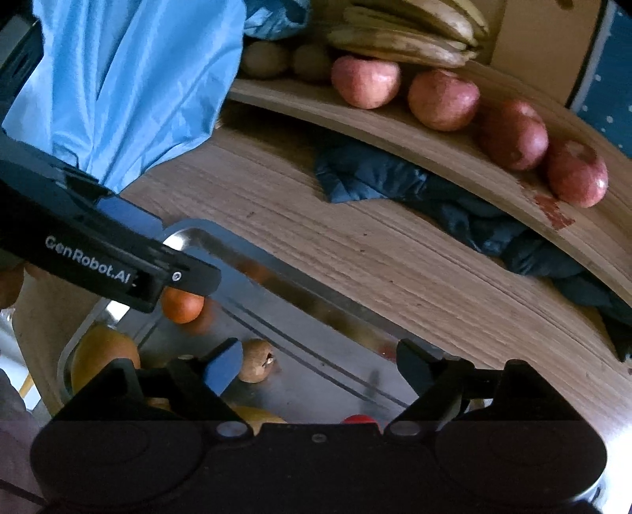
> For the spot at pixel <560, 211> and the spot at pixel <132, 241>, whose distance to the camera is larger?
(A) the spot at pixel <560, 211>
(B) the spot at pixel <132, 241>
A
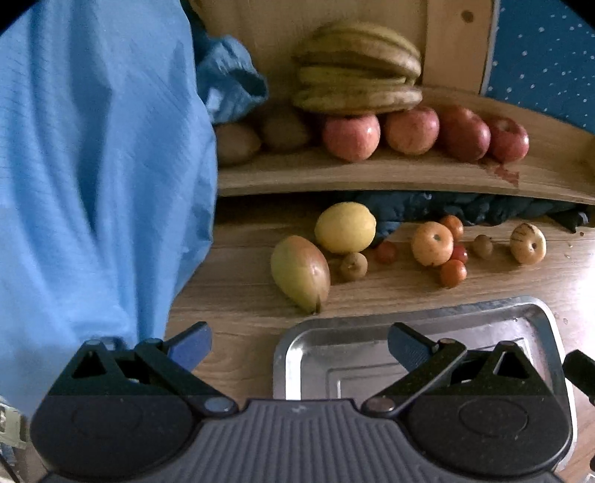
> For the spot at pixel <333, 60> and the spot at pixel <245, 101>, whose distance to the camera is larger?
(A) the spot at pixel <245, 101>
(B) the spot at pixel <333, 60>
A
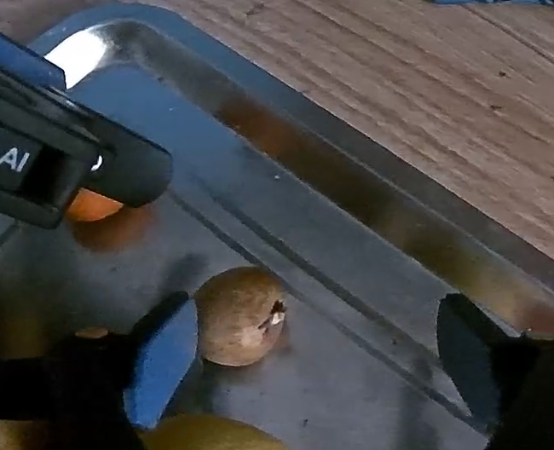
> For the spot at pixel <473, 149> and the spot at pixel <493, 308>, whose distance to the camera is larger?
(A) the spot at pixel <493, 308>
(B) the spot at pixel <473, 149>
B
